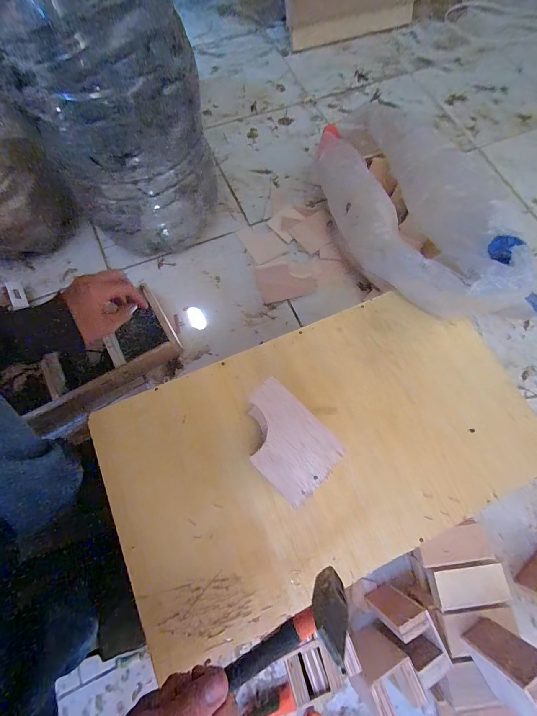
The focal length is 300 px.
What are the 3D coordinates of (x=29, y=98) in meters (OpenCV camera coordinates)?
(-0.261, -0.284, 0.323)

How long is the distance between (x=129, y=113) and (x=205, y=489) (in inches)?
17.86

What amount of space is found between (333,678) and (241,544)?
0.18 m

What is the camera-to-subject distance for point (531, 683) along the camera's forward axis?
0.914 ft

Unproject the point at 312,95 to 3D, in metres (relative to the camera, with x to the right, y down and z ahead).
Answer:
(0.111, -0.666, 0.748)

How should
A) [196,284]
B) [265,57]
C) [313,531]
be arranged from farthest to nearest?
1. [265,57]
2. [196,284]
3. [313,531]

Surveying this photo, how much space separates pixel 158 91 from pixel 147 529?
51.4 centimetres

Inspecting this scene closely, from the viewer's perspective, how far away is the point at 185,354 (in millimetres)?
536

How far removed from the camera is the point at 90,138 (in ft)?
1.18

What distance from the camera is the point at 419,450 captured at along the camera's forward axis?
1.233 ft

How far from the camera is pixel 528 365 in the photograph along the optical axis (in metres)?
0.56

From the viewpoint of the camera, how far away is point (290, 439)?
0.28m

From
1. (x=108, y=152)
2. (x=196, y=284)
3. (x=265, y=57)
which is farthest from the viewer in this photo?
(x=265, y=57)

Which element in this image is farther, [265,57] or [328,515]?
[265,57]

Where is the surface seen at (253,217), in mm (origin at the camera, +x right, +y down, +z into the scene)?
(-32, -299, 627)

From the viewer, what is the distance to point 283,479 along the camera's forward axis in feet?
0.88

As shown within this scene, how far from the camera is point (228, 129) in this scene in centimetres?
70.3

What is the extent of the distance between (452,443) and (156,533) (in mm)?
376

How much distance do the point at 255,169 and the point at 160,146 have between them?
12.64 inches

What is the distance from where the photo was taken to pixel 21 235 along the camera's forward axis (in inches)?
20.15

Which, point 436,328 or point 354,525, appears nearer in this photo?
point 354,525

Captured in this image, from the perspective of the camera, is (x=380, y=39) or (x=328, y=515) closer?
(x=328, y=515)

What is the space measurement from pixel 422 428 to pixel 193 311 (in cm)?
42.9
